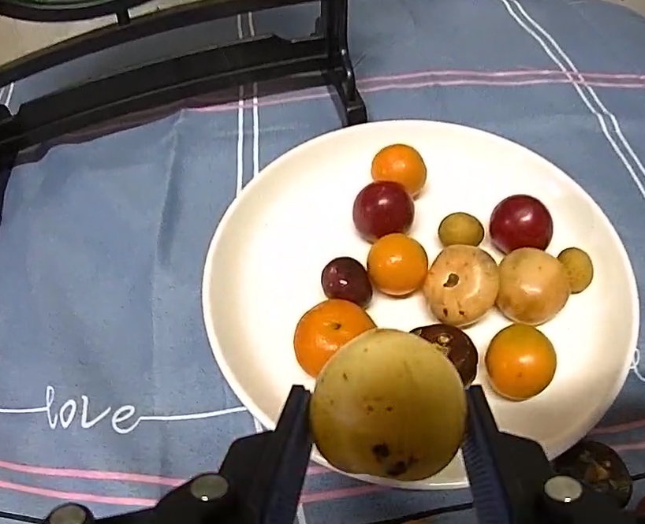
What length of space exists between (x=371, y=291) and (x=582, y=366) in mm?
129

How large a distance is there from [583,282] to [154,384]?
0.873 feet

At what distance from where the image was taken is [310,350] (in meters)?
0.238

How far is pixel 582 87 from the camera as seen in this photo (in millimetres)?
387

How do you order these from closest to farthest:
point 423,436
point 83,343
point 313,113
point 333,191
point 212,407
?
point 423,436 < point 212,407 < point 83,343 < point 333,191 < point 313,113

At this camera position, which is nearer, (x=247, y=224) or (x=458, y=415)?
(x=458, y=415)

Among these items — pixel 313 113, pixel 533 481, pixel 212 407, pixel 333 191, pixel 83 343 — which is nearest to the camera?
pixel 533 481

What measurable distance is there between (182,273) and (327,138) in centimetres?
13.7

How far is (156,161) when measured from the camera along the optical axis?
1.236 feet

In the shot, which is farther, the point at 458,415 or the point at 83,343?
the point at 83,343

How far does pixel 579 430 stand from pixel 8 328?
0.365 m

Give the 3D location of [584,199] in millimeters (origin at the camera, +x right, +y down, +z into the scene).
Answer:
(175, -43, 289)

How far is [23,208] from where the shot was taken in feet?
1.200

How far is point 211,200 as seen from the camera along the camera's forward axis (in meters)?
0.347

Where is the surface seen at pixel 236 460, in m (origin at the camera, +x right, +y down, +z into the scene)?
(-0.018, 0.040, 0.091)

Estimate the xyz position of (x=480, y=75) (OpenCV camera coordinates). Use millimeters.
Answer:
(141, -174, 405)

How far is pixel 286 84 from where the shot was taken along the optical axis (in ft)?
1.426

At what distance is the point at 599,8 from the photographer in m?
0.494

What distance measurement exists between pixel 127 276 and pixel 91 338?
49 mm

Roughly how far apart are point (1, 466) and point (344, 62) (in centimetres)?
38.7

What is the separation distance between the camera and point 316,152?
13.09 inches

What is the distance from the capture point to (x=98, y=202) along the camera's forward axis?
35.4cm

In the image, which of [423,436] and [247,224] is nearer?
[423,436]
